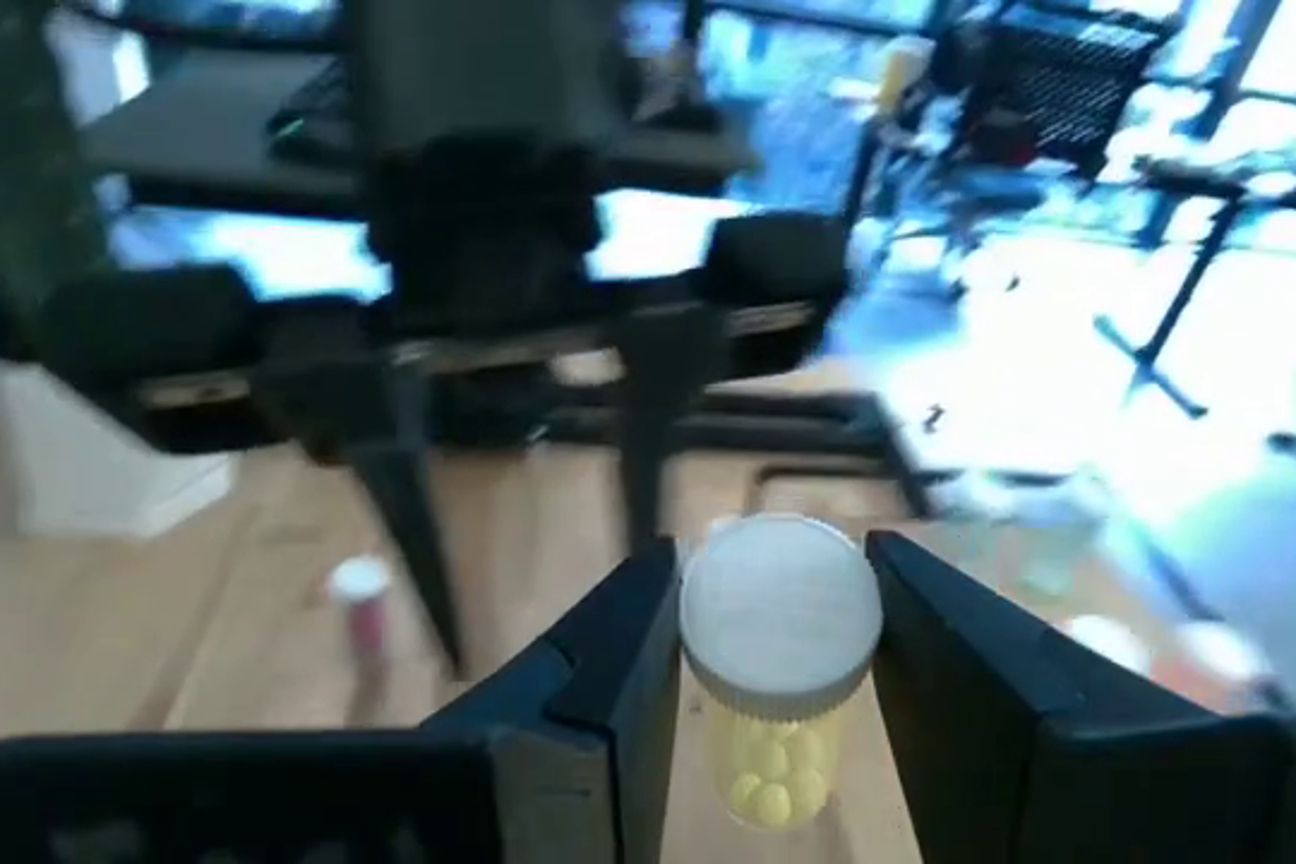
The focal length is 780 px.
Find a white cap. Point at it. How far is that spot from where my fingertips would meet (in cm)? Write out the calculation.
Where the fingertips would meet: at (779, 565), depth ~ 10.9 cm
White cap: at (781, 596), depth ~ 9.0 cm
Forward = object depth - fingertip depth = 9.0 - 10.9 = -1.9 cm
Right of the fingertips ~ -0.2 cm
Down from the fingertips ~ 0.0 cm
Distance = sqrt(forward**2 + right**2 + down**2) = sqrt((-1.9)**2 + (-0.2)**2 + 0.0**2) = 1.9 cm
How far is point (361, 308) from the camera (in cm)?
19.0
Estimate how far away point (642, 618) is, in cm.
7.9
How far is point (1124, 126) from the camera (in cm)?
218.3
